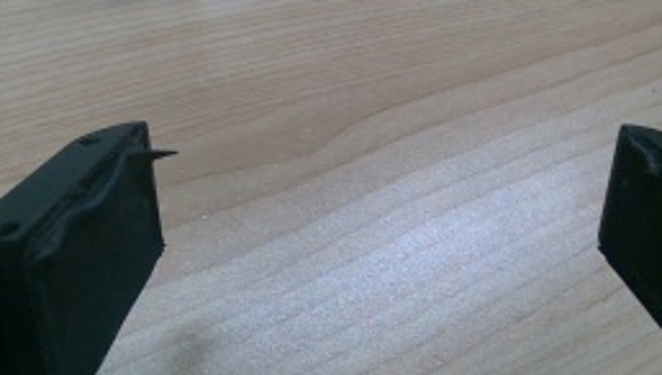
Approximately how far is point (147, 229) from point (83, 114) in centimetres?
7.8

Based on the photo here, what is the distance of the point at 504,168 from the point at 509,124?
1.7cm

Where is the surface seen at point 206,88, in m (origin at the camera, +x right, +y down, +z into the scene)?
(-0.038, -0.030, 0.169)

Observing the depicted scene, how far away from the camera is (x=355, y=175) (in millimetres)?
158

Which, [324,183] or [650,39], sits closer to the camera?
[324,183]

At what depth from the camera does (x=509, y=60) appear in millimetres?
188

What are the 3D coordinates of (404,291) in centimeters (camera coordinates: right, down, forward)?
(1.9, 2.6, 14.1)

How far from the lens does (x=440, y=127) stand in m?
0.170

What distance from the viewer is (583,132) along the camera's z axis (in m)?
0.174

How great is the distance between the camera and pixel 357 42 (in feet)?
0.607

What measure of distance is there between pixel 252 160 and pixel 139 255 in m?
0.065

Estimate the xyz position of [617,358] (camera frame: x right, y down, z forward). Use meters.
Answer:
(0.071, 0.042, 0.137)

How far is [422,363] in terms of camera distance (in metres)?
0.132

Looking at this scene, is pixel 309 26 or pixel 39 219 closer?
pixel 39 219

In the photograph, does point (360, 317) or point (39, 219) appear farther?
point (360, 317)

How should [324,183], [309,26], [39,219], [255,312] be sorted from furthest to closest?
[309,26], [324,183], [255,312], [39,219]

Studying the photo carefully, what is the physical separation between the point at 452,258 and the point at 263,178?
56 millimetres

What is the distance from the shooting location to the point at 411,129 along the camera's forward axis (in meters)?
0.168

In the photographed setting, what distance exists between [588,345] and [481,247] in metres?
0.035

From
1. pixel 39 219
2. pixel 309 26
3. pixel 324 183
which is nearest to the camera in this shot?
pixel 39 219

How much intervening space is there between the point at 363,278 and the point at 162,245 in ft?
0.180

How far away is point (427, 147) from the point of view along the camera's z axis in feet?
0.542

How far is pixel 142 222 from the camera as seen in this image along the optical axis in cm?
9.7
